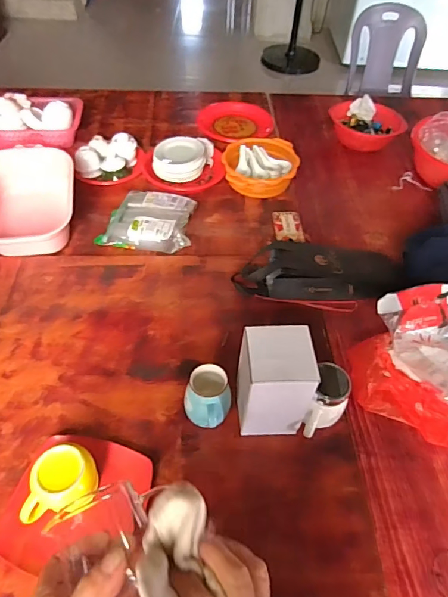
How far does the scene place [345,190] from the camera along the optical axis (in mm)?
1248

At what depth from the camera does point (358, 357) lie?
0.873m

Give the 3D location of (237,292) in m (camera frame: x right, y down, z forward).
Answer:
(0.031, -0.014, 0.991)

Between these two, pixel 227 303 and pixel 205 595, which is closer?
pixel 205 595

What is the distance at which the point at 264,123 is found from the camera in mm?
1515

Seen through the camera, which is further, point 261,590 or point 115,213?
point 115,213

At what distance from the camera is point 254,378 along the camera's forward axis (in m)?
0.661

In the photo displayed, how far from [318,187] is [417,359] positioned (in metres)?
0.614

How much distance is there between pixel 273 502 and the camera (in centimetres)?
68.4

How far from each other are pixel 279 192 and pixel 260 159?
0.121 m

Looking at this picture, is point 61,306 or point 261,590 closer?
point 261,590

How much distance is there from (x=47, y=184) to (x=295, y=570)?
1037 mm

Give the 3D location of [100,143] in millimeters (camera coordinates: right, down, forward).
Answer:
(-374, -469, 1304)

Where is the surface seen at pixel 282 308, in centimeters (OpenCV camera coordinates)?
(12.9, 2.2, 96.1)

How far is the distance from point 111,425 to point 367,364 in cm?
50.0

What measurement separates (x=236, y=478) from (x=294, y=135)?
3.819ft

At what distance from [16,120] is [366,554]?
1485 millimetres

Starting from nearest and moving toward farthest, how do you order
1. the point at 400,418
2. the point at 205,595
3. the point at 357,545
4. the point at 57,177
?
1. the point at 205,595
2. the point at 357,545
3. the point at 400,418
4. the point at 57,177

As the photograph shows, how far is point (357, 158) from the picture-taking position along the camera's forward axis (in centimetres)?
139.8

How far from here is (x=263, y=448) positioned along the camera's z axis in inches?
29.99

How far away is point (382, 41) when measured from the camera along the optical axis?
1.998 meters

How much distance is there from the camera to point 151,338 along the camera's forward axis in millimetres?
920

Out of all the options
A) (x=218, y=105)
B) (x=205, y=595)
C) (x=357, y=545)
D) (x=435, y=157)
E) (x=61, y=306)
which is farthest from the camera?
(x=218, y=105)
